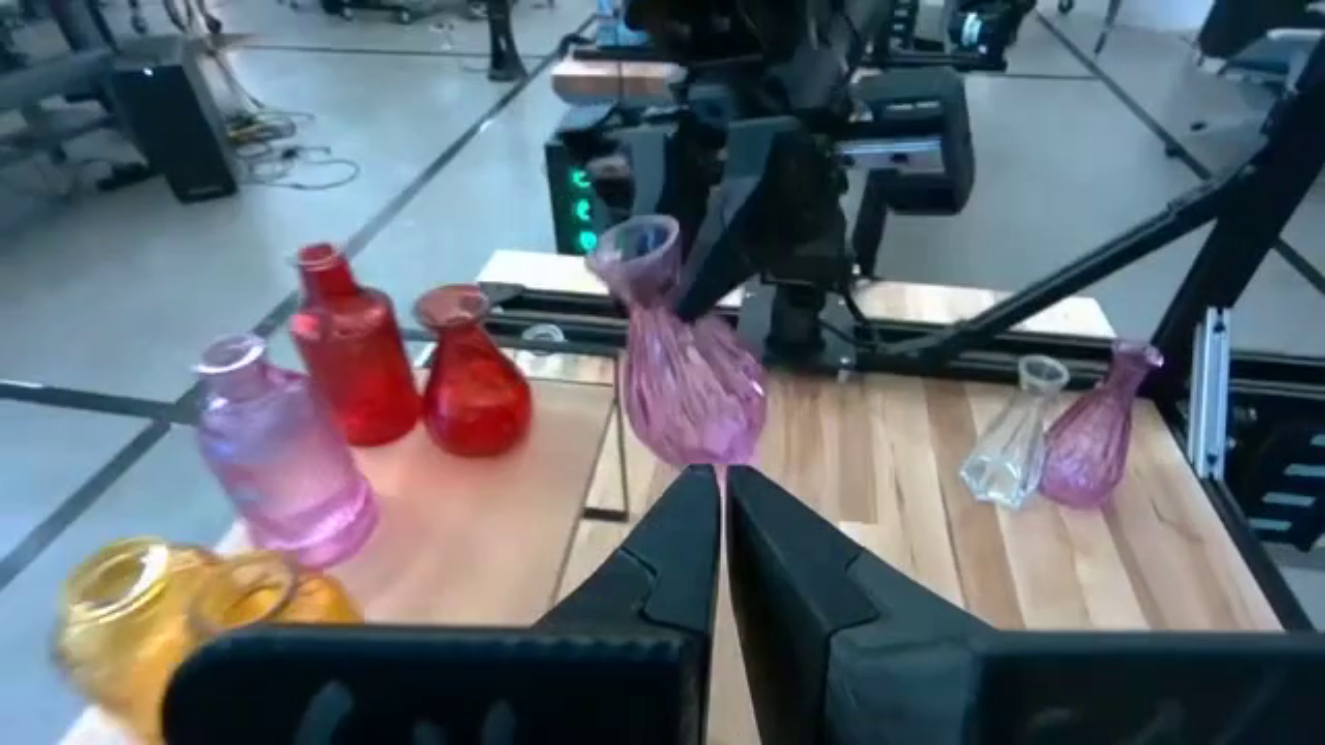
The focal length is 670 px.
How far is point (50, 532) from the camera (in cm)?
160.7
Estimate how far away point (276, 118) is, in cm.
364.1
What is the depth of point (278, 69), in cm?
424.6
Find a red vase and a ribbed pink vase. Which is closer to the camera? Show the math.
Red vase: pixel (477, 392), depth ≈ 40.5 cm
Ribbed pink vase: pixel (692, 381), depth ≈ 26.2 cm
Depths: 26.2 < 40.5
Answer: ribbed pink vase
